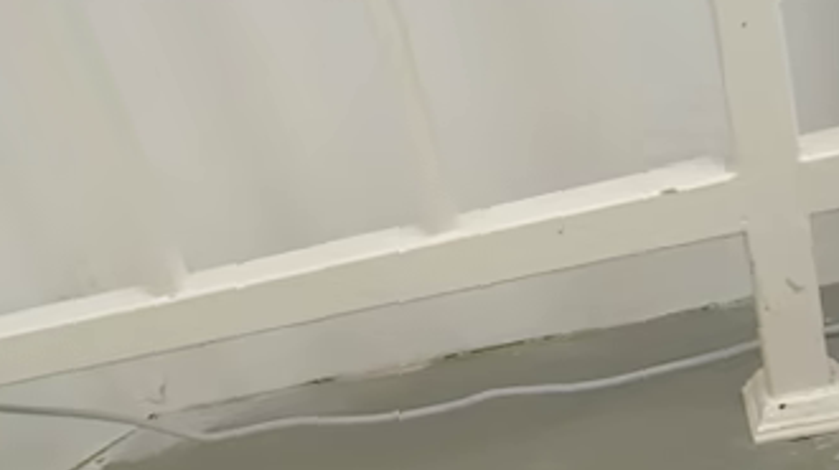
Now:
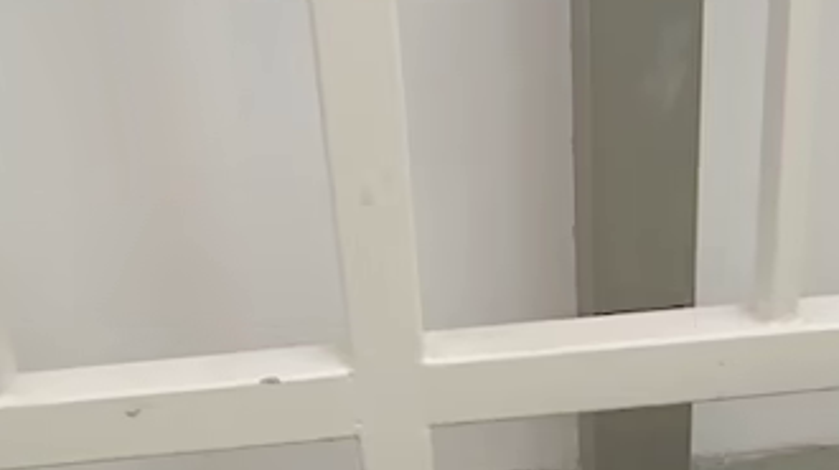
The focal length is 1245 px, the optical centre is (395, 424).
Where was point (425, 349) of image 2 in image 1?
[801, 149]
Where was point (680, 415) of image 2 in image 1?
out of view
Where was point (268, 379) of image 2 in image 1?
[666, 191]
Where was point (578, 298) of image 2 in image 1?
out of view
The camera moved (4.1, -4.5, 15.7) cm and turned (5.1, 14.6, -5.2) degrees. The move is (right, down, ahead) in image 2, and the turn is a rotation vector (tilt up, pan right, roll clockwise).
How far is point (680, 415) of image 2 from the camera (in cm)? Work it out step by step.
In image 1: out of view, so can't triangulate
Depth by eye: about 85.8 cm
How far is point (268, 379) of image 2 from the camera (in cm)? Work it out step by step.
In image 1: (666, 191)
Lens distortion: small
Corrected for the turn = (666, 191) rotated by (-5.1, -14.6, 5.2) degrees = (358, 319)
Parallax in x = 358 - 268 = 90 px
Pixels from centre = 358 - 395 = -37 px
Depth = (focal length * move right - pixels from centre * move ahead) / parallax = (1245 * 4.1 - (-37) * 15.7) / 90 = (5104.5 - (-580.9)) / 90 = 5685.4 / 90 = 63.2 cm
